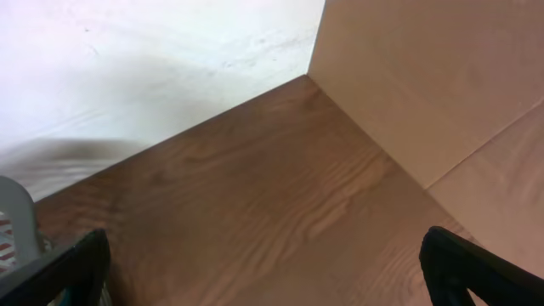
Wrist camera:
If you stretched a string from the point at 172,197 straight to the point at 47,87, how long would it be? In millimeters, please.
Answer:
276
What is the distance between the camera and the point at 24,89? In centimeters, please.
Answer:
37.2
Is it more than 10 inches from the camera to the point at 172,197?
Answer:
yes
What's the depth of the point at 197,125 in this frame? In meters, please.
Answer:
0.651
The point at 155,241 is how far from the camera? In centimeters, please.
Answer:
50.7
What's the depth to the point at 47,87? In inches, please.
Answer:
15.2
